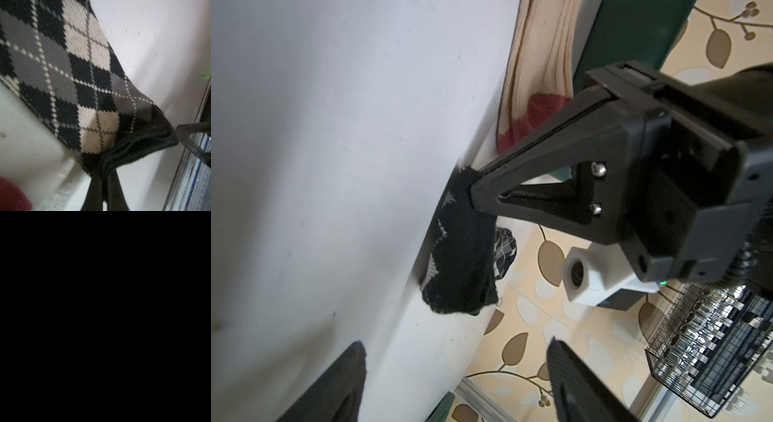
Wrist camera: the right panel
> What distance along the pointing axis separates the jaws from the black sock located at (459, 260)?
4.9 cm.
